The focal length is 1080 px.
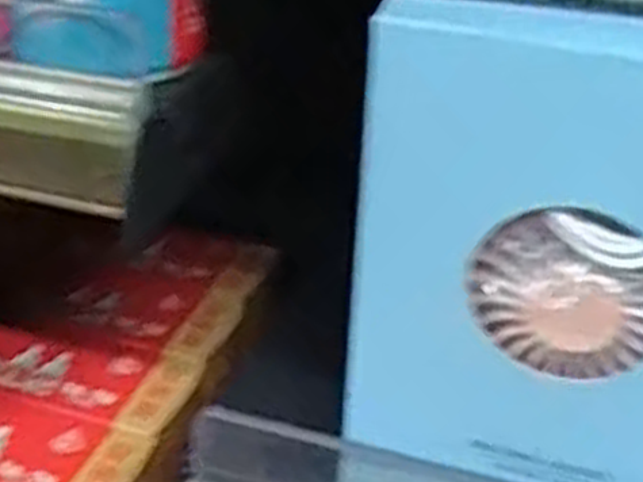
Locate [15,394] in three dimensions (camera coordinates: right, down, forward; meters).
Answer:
(-0.149, 0.075, 0.518)

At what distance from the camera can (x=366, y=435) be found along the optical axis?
0.386 m

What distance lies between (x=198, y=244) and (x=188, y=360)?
0.357 feet

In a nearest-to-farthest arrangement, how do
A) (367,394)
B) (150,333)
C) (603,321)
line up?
(603,321) → (367,394) → (150,333)

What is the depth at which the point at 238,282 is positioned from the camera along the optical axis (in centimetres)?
61.1

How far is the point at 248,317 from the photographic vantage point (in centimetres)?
58.3

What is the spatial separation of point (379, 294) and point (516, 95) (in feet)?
0.278

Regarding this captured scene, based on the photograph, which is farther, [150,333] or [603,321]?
[150,333]

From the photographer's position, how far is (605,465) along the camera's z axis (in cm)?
36.3

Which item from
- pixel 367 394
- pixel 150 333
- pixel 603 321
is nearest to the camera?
pixel 603 321

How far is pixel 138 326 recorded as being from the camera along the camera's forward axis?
1.895 feet

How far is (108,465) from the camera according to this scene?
47.7 cm

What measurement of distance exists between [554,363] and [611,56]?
4.18 inches

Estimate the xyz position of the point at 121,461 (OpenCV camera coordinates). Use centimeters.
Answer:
(-9.0, 9.9, 48.1)

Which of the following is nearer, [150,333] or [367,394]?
[367,394]

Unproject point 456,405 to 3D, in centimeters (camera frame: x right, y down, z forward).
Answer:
(4.5, 5.5, 37.0)

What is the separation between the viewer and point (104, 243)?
24.53 inches

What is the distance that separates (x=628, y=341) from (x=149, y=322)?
0.304 meters

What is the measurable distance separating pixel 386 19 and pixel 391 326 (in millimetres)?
106

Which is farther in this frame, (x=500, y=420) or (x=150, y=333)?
(x=150, y=333)

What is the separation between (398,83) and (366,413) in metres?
0.126

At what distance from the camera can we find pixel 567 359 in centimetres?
35.0

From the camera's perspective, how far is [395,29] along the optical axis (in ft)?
1.016
